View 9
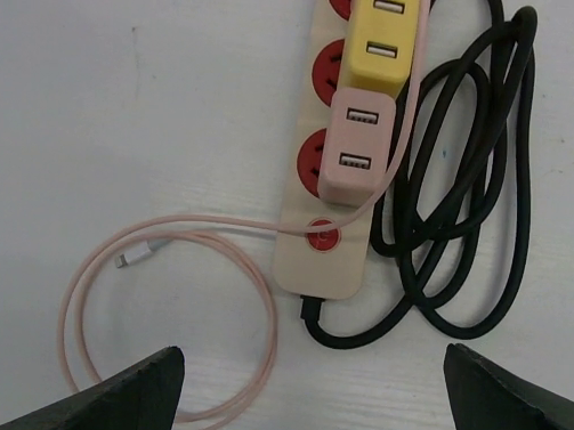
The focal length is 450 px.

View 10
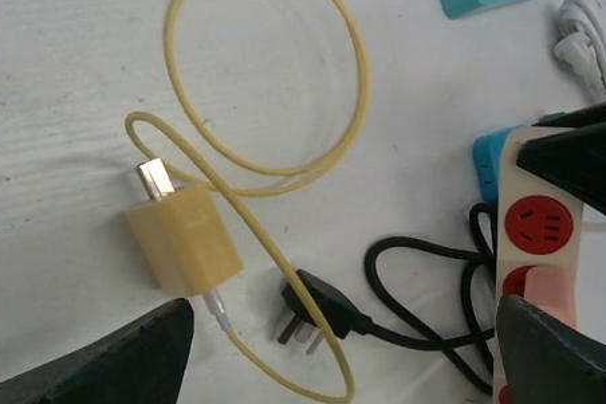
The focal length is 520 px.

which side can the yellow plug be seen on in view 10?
left
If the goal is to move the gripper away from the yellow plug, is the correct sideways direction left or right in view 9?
left
